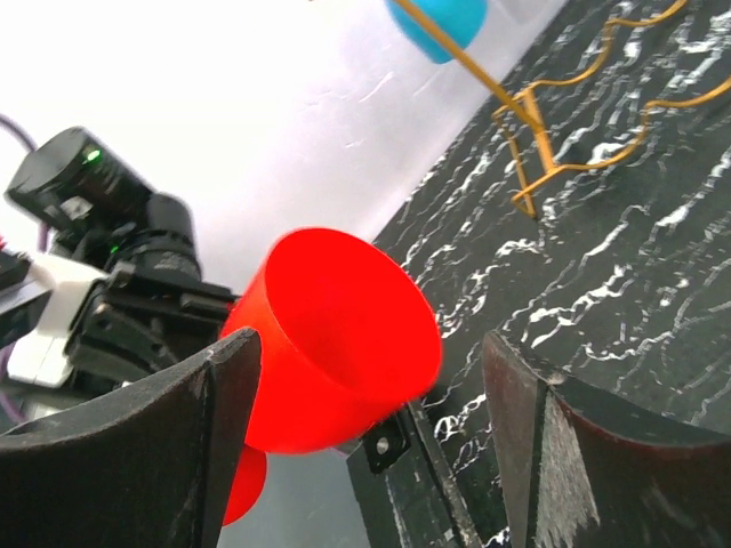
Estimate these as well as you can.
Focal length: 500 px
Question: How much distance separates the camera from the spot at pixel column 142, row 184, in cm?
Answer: Around 36.6 centimetres.

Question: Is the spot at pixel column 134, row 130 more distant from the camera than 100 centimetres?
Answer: Nope.

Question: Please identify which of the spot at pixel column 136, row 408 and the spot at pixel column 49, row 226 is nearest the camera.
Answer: The spot at pixel column 136, row 408.

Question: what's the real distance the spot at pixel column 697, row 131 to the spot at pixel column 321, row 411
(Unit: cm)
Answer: Around 47.5 centimetres.

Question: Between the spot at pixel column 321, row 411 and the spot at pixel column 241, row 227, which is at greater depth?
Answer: The spot at pixel column 241, row 227.

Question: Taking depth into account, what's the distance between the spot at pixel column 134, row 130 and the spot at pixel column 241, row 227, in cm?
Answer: Around 20.7 centimetres.

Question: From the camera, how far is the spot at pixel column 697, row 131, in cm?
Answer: Around 45.8 centimetres.

